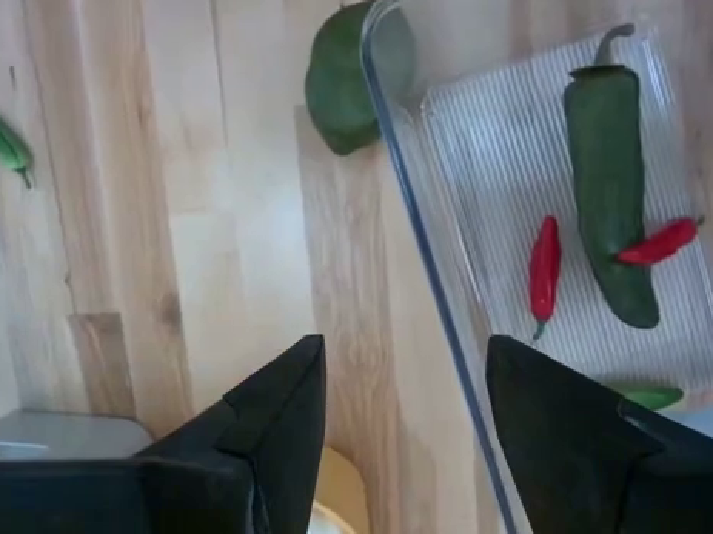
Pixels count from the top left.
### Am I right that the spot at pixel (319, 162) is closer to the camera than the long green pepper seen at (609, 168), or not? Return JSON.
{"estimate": false}

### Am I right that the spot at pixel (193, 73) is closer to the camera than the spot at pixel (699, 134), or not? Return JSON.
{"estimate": false}

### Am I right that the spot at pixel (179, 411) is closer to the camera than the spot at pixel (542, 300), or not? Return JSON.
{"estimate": false}

